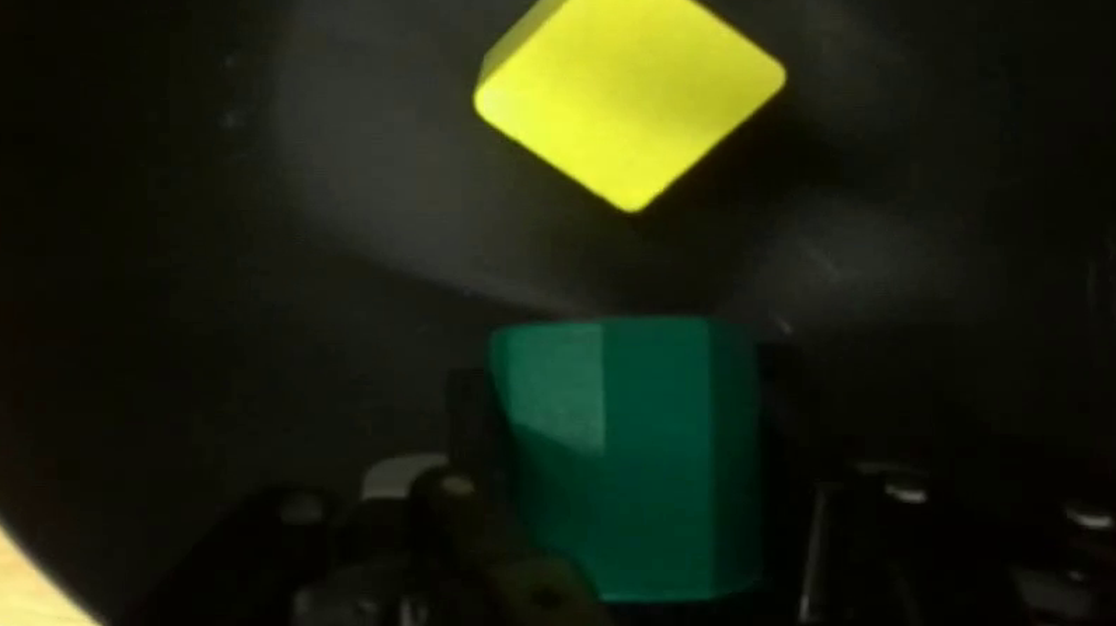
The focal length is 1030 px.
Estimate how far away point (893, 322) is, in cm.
16.4
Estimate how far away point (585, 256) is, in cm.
18.6
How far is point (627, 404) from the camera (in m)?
0.13
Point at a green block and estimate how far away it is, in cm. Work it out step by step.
Pixel: (641, 453)
Edge pixels: (623, 318), (628, 602)
Size in the image = √((628 - 623)² + (602 - 318)²) = 284 px
True size ≈ 3.7 cm
Depth = focal length × true size / size in the image = 1030 × 3.7 / 284 = 13.4 cm
